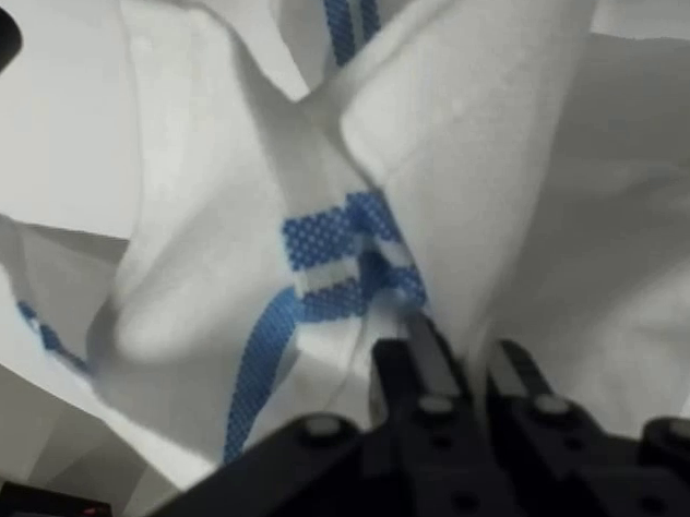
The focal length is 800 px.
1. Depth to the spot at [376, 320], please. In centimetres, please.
Estimated at 17.1 cm.
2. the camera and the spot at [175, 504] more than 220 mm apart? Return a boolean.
False
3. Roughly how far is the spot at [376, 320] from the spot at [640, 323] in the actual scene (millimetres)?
Around 57 mm, point to point.
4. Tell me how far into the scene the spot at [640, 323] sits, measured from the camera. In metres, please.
0.176 m.
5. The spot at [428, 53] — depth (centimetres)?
About 16.8 cm from the camera.
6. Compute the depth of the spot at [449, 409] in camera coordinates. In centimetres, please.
It's roughly 12.8 cm from the lens.
